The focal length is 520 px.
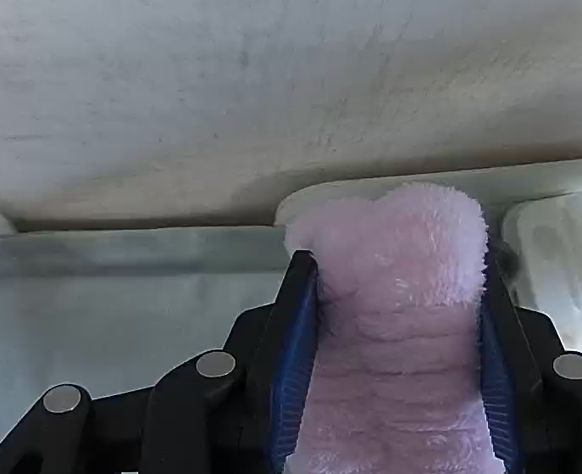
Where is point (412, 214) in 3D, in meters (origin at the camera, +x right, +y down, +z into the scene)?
(0.026, -0.005, 0.107)

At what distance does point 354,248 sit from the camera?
0.11m

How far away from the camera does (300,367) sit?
9.3 centimetres

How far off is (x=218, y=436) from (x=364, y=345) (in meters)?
0.04

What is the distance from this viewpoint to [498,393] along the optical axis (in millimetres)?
82

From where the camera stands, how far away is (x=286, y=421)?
0.264 ft

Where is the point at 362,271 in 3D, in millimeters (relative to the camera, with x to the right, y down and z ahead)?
(14, 7, 106)

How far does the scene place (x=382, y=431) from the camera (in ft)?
0.37

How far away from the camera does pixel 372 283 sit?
0.10 m

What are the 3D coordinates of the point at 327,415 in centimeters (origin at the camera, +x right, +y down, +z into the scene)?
(0.7, 4.1, 11.6)

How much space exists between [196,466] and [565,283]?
200 millimetres

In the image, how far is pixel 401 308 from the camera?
0.10 m

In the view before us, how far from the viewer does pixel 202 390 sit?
7.8 centimetres

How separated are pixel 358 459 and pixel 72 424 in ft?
0.23

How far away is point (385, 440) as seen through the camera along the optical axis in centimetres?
11.3
